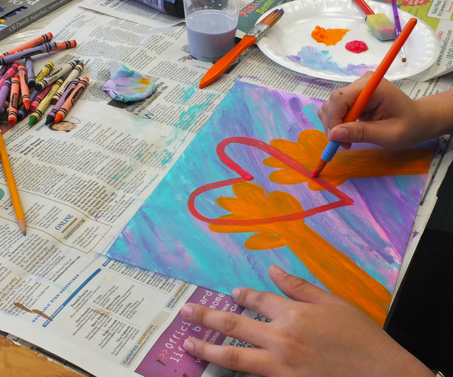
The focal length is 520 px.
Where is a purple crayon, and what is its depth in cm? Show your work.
Location: (62, 100)
Edges: (46, 124), (78, 77)
Apparent size = √((78 - 46)² + (124 - 77)²) = 57 px
Physical size ≈ 7.1 cm
Distance from the camera = focal length · physical size / apparent size = 520 · 7.1 / 57 = 64.8 cm
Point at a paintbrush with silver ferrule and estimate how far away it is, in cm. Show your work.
Location: (241, 46)
Edges: (200, 86), (282, 9)
Apparent size = √((282 - 200)² + (86 - 9)²) = 112 px
Physical size ≈ 15.3 cm
Distance from the camera = focal length · physical size / apparent size = 520 · 15.3 / 112 = 71.0 cm
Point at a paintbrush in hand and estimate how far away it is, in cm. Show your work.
Location: (367, 93)
Edges: (313, 177), (414, 18)
Apparent size = √((414 - 313)² + (177 - 18)²) = 188 px
Physical size ≈ 19.0 cm
Distance from the camera = focal length · physical size / apparent size = 520 · 19.0 / 188 = 52.6 cm
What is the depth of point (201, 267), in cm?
49.3
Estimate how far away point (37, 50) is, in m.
0.711
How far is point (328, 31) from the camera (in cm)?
74.8
